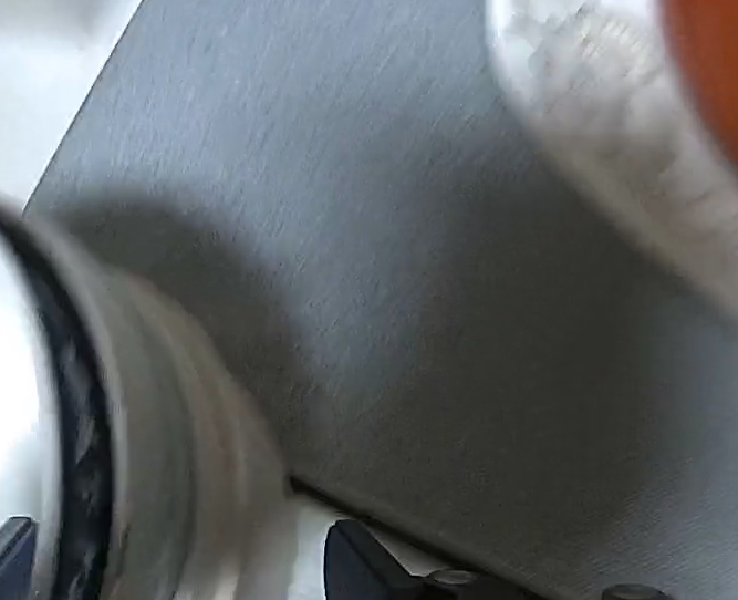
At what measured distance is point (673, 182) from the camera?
176mm

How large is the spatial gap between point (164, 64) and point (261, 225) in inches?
2.97

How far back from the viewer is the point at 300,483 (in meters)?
0.195

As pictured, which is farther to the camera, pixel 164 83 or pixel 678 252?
pixel 164 83

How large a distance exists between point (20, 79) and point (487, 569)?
0.810 feet

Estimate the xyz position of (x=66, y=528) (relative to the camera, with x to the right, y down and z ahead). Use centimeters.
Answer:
(-4.1, 3.2, 10.5)

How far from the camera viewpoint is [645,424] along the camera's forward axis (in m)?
0.177

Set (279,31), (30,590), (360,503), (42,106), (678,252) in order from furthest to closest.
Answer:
(42,106) > (279,31) > (360,503) > (678,252) > (30,590)

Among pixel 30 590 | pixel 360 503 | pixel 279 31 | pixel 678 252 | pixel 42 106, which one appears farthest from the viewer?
pixel 42 106

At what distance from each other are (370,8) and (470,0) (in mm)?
31

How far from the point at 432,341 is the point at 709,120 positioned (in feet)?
0.288

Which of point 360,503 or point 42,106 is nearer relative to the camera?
point 360,503

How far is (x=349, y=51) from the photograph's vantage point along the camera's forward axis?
0.238 m

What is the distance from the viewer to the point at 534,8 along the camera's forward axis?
0.624ft

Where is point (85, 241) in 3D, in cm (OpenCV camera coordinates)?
(-8.7, -1.8, 24.4)

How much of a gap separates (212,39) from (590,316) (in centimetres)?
14.9

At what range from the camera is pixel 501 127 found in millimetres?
213

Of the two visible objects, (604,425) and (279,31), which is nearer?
(604,425)

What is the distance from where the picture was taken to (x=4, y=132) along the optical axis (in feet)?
0.940

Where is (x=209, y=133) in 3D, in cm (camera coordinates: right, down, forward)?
(-4.7, -5.0, 24.2)

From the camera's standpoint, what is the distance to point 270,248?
0.727 ft

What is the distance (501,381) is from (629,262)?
0.137ft

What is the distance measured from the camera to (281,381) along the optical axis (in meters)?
0.207
